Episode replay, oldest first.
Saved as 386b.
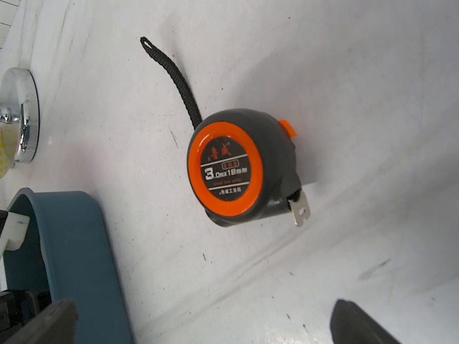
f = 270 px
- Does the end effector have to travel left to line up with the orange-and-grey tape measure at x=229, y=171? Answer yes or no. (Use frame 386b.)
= no
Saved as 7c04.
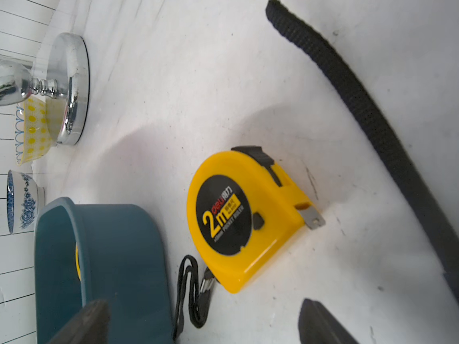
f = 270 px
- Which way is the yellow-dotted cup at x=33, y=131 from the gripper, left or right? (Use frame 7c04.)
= left
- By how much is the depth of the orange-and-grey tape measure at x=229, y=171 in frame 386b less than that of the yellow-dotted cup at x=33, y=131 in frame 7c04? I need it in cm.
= 28.9
